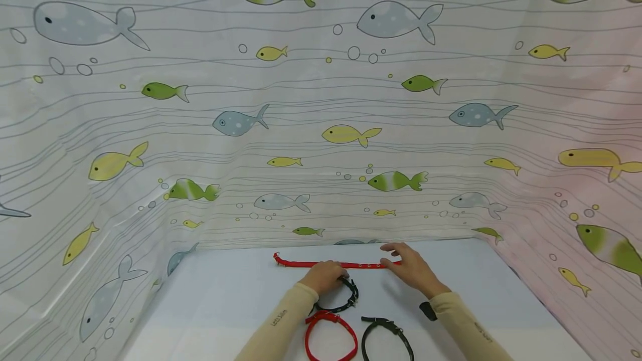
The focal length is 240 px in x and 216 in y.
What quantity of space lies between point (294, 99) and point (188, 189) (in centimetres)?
39.1

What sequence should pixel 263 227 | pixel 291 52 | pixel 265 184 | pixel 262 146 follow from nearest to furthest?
pixel 291 52
pixel 262 146
pixel 265 184
pixel 263 227

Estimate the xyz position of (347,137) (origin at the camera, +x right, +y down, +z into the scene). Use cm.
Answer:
(5.5, -12.2, 59.2)

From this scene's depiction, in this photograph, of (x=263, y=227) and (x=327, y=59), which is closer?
(x=327, y=59)

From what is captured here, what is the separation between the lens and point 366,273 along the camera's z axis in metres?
0.688

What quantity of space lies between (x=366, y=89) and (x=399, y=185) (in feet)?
1.029

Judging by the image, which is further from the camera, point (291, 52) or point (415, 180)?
point (415, 180)

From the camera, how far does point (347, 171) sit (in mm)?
647

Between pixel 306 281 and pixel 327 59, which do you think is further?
pixel 306 281

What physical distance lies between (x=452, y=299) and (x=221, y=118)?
0.631 metres

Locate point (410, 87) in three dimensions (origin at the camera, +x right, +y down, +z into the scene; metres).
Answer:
(0.191, -0.236, 0.533)

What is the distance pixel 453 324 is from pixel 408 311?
0.165 meters

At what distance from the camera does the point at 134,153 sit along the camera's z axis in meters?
0.514

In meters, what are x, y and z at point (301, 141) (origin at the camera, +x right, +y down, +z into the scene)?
(-0.061, -0.109, 0.593)

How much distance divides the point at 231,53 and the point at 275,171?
310 millimetres

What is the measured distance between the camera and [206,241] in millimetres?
755

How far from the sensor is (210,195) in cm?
62.7

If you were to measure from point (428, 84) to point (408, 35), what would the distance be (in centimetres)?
12.1

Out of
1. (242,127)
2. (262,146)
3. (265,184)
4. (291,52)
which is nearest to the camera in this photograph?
(291,52)

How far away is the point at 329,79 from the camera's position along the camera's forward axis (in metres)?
0.519

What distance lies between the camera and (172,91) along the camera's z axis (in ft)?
1.651

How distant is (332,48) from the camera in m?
0.484

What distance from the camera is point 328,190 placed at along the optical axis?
26.67 inches
